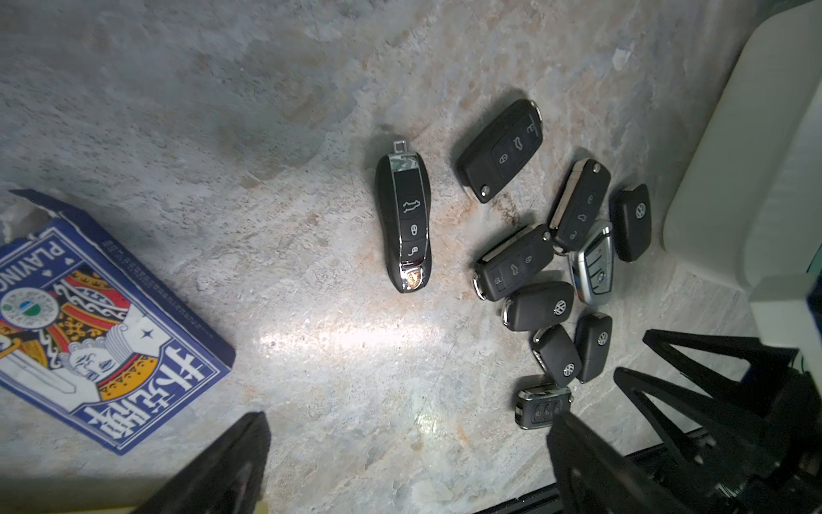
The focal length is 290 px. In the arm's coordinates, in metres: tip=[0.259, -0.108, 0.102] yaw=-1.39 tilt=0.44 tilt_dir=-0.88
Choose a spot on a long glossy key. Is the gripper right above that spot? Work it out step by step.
Long glossy key: at (405, 223)
Where the gripper would land: (348, 309)
Gap right in the picture ~ 0.031 m
Gap up in the picture ~ 0.051 m
Picture right, in the arm's axes = (cos(yaw), sin(yaw)) = (cos(-1.39), sin(-1.39)) = (0.180, -0.984)
Picture up, in the arm's axes = (-sin(yaw), cos(yaw)) = (0.984, 0.180)
Move = gap right * picture right + gap up * picture up = 0.031 * (0.180, -0.984) + 0.051 * (0.984, 0.180) = (0.056, -0.021) m
New position = tip + move = (0.259, -0.108) + (0.056, -0.021) = (0.315, -0.129) m
Length of the move = sqrt(0.056**2 + (-0.021)**2) = 0.060 m
Lined up (within 0.02 m)? 0.060 >= 0.02, so no
